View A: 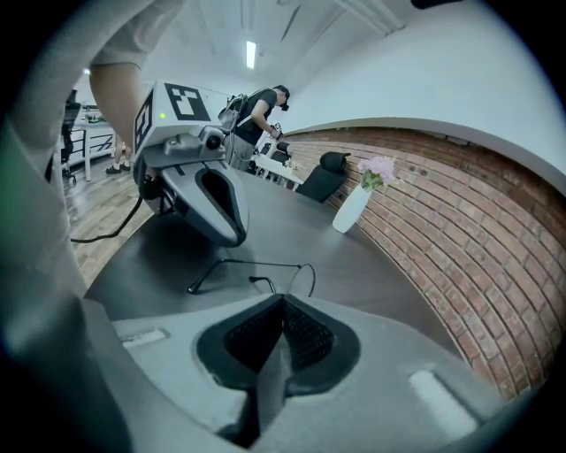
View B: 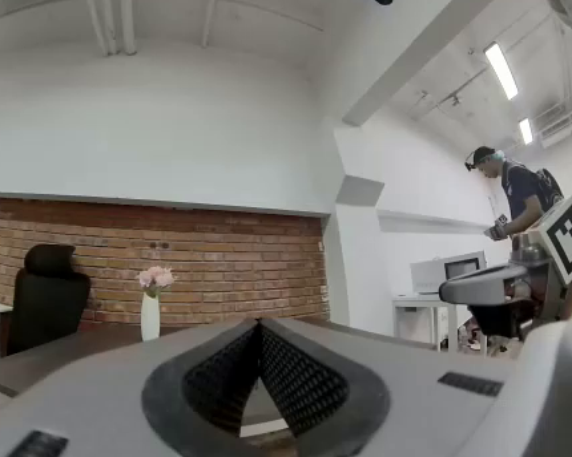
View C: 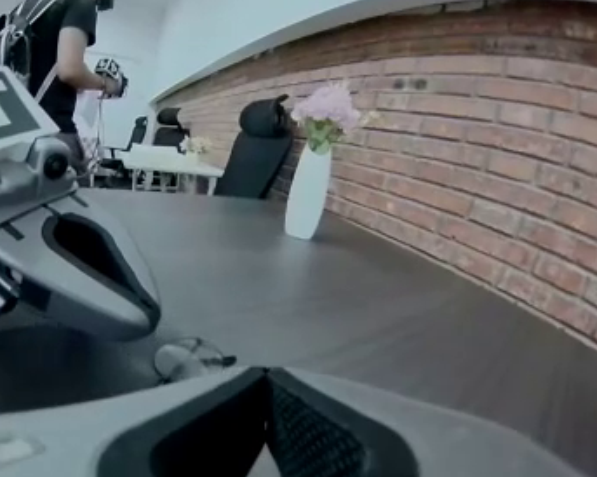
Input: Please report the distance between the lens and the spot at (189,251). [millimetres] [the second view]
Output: It's roughly 1098 millimeters from the lens.
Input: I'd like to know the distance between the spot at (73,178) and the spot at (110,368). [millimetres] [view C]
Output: I'd say 144 millimeters.
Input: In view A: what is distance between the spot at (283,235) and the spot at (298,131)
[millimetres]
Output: Best guess: 2471 millimeters.
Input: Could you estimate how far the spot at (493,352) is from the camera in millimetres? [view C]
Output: 293 millimeters.
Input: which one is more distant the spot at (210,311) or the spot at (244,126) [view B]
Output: That's the spot at (244,126).
